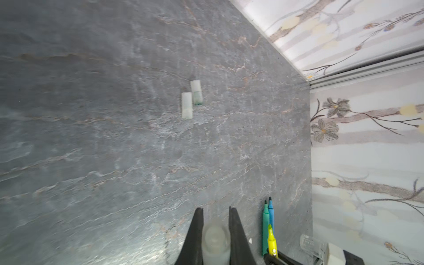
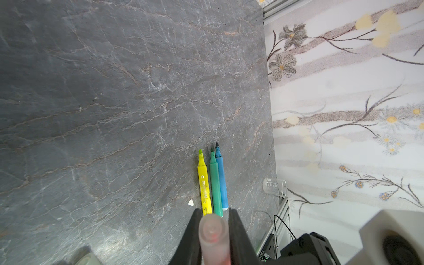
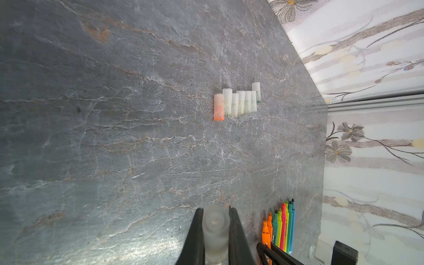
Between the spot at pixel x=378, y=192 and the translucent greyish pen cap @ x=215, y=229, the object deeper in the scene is the spot at pixel x=378, y=192.
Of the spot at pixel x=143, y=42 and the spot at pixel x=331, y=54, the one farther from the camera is the spot at pixel x=331, y=54.
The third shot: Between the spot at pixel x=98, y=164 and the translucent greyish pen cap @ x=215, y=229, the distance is 12 centimeters.
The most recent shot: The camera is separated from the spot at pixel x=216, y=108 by 22 centimeters.
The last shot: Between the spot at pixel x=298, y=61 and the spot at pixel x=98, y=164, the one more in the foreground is the spot at pixel x=98, y=164.
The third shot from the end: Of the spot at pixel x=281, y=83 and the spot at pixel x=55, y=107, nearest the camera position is the spot at pixel x=55, y=107.
